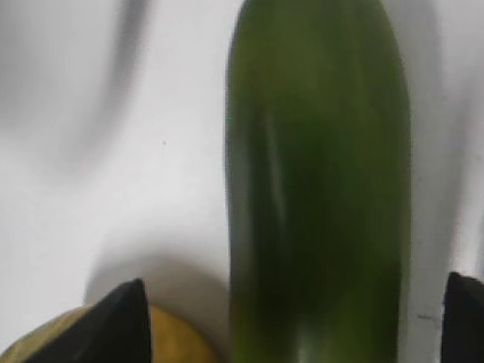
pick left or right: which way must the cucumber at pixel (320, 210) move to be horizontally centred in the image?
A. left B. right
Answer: A
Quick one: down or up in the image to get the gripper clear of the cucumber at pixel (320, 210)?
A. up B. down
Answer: B
